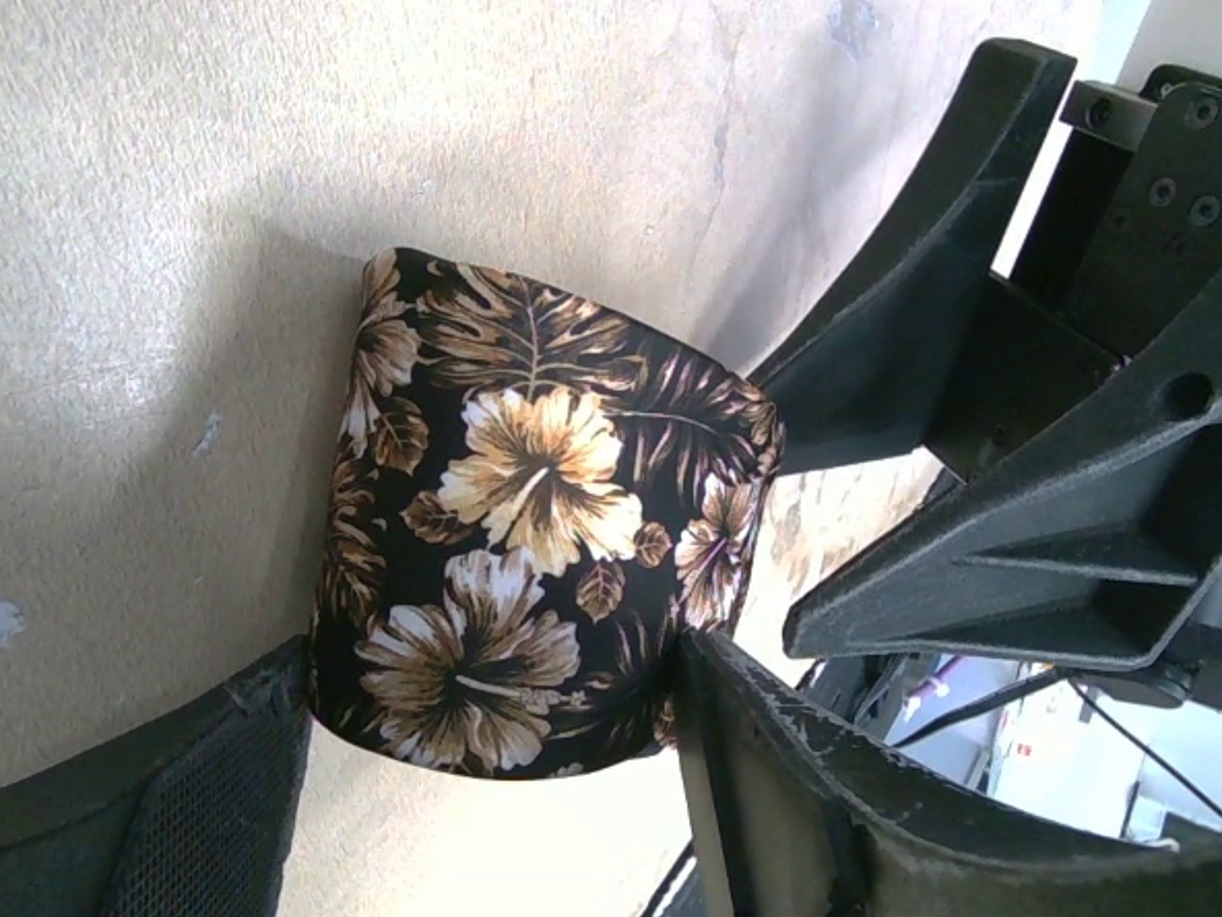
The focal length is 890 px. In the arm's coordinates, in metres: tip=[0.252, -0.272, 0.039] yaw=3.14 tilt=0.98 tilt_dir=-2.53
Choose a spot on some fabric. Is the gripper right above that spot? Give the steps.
Fabric: pixel (554, 473)
Where the gripper would land: (511, 654)
Error right in the picture: about -0.010 m (measured in the arm's xy plane; from this camera angle, the point appears right of the landing spot)
Error up in the picture: about 0.038 m
Picture right, in the arm's axes = (cos(yaw), sin(yaw)) = (cos(3.14), sin(3.14)) = (-1.000, 0.002)
Picture up, in the arm's axes = (-sin(yaw), cos(yaw)) = (-0.002, -1.000)
Move = error right * picture right + error up * picture up = -0.010 * (-1.000, 0.002) + 0.038 * (-0.002, -1.000) = (0.010, -0.038) m
New position = tip + move = (0.252, -0.272) + (0.010, -0.038) = (0.262, -0.310) m
Distance to move = sqrt(0.010^2 + (-0.038)^2) = 0.039 m
Lined up (within 0.02 m)? 0.039 >= 0.02, so no
